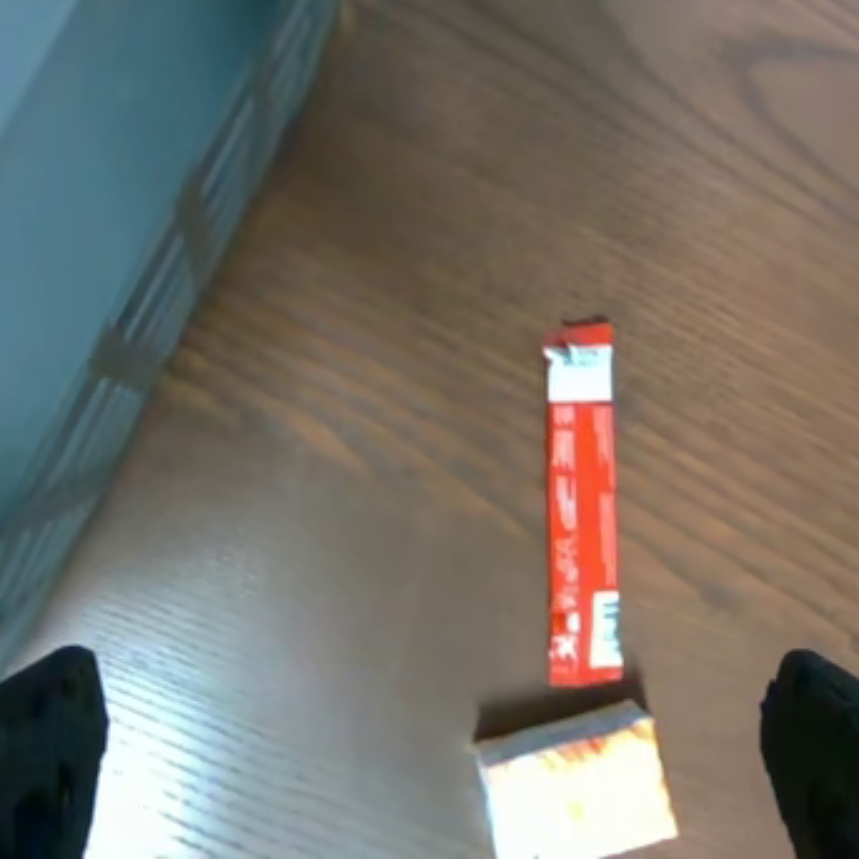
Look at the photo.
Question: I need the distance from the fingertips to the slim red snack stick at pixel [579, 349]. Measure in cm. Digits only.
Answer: 28.1

